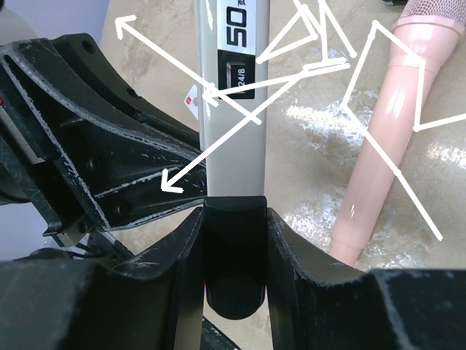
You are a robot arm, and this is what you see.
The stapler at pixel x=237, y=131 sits 5.5 cm from the gripper's fingertips.
